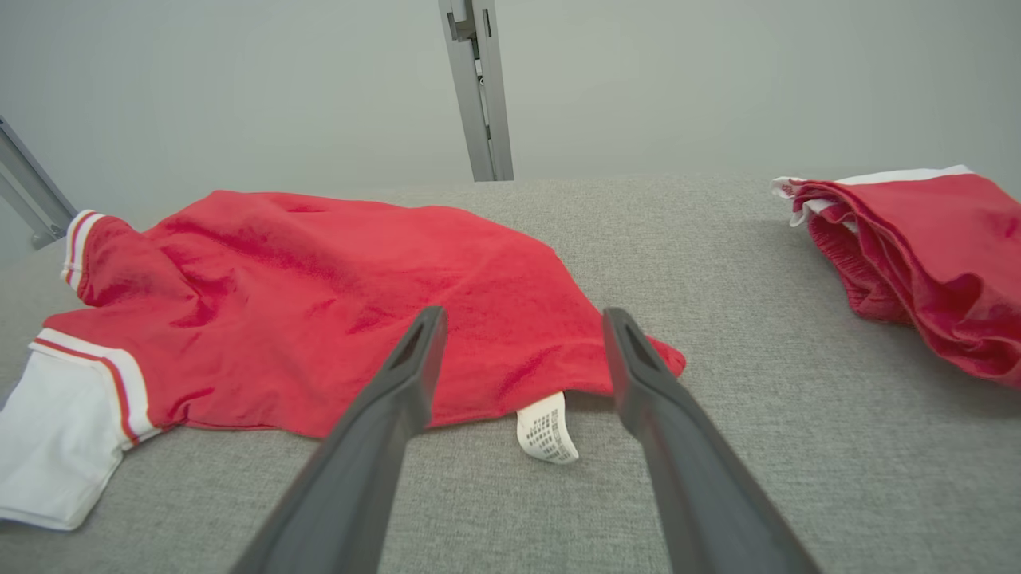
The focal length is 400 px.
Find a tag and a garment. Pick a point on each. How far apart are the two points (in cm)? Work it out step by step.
Tag: at (544, 437), depth ≈ 15.7 cm
Garment: at (257, 300), depth ≈ 22.6 cm
Difference in the image plane ≈ 16.8 cm
Depth difference = 22.6 − 15.7 = 6.9 cm
Total distance = √(difference in the image plane² + depth difference²) = √(16.8² + 6.9²) = 18.2 cm
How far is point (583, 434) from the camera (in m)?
0.172
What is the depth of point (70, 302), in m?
0.312
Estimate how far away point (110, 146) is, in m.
0.745
